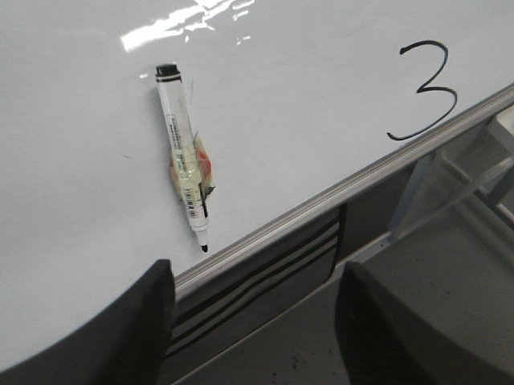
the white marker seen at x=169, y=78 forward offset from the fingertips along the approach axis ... 148 mm
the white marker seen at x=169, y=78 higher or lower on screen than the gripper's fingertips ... higher
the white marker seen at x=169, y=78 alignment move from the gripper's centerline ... left: 51 mm / up: 43 mm
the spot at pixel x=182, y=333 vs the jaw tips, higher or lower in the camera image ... lower
